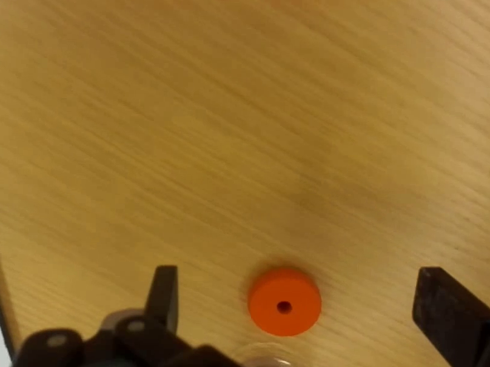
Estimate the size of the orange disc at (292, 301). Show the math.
True size ≈ 3.6 cm
Edges: (248, 301), (321, 301)
Size in pixels = 321 − 248 = 73 px
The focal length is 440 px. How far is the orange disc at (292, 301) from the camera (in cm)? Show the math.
Distance = focal length × true size / size in pixels = 440 × 3.6 / 73 = 21.7 cm
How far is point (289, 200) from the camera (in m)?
0.213
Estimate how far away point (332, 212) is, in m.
0.213
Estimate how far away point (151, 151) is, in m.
0.208
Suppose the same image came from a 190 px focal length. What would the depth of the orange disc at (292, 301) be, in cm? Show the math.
Distance = focal length × true size / size in pixels = 190 × 3.6 / 73 = 9.4 cm
